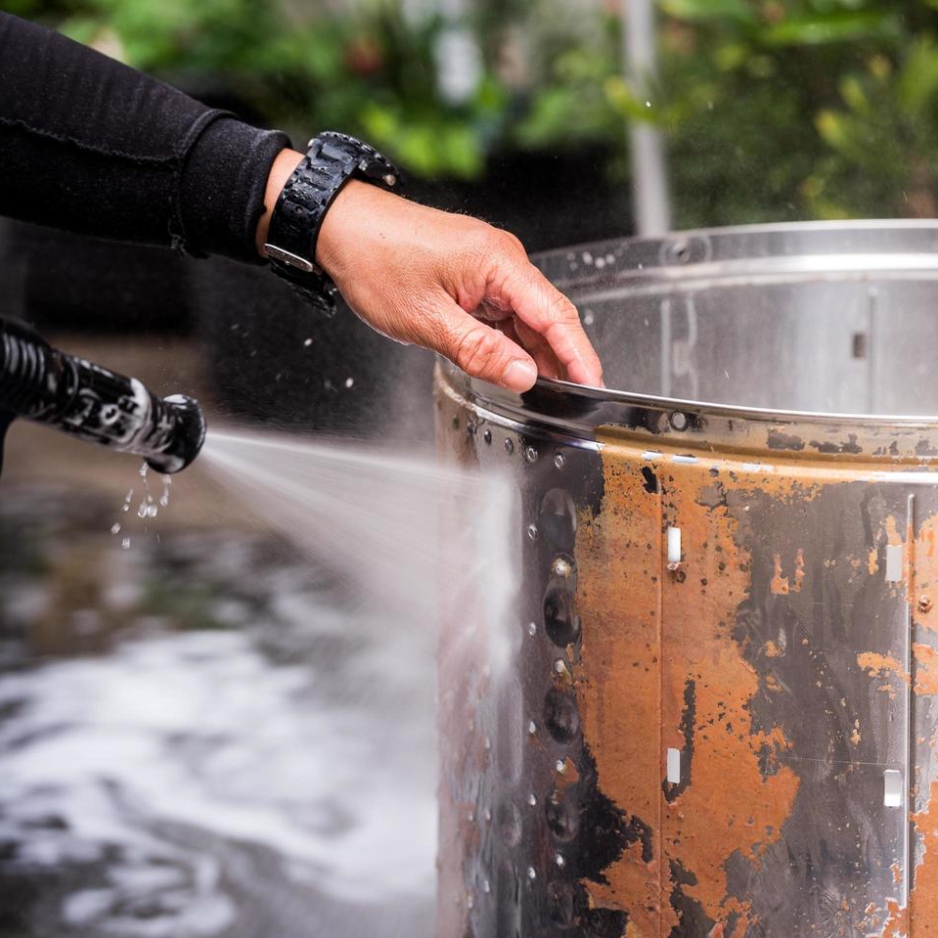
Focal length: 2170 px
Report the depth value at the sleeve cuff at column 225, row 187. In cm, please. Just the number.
105.5
